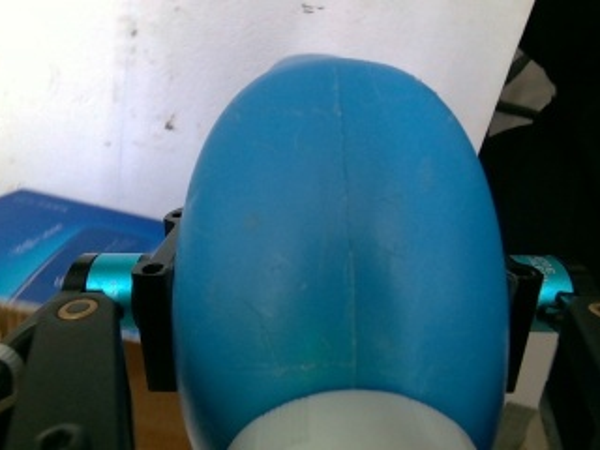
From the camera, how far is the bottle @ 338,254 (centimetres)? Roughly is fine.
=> 7
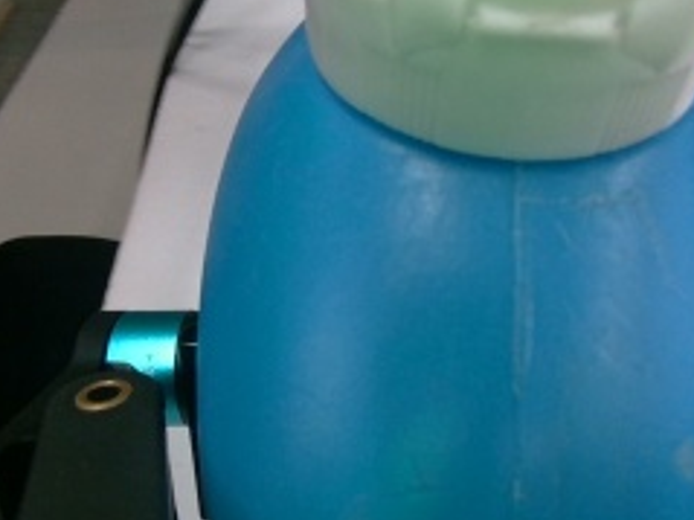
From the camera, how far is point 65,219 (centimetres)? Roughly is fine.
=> 113
